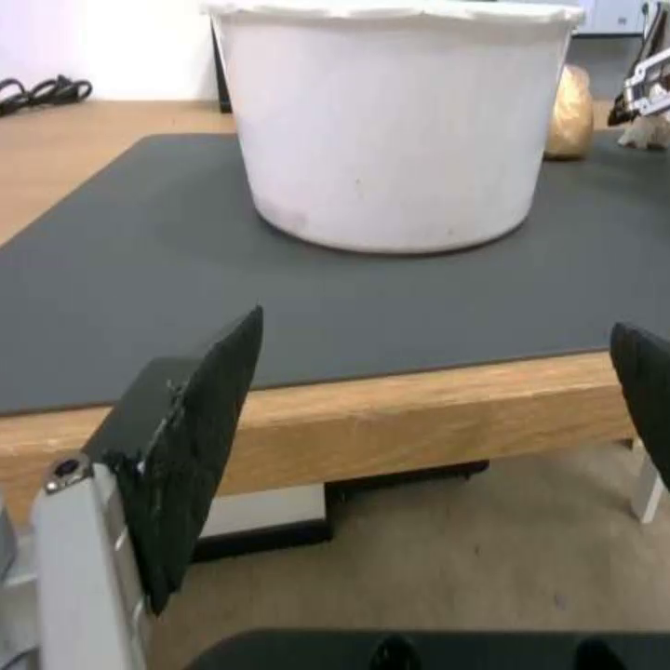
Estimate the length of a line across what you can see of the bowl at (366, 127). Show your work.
Actual span ≈ 18.2 cm
Edges: (236, 127), (549, 127)
Span in the image = 549 - 236 = 313 px
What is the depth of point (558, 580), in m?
1.036
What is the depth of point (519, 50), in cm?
22.2
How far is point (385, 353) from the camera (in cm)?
18.8
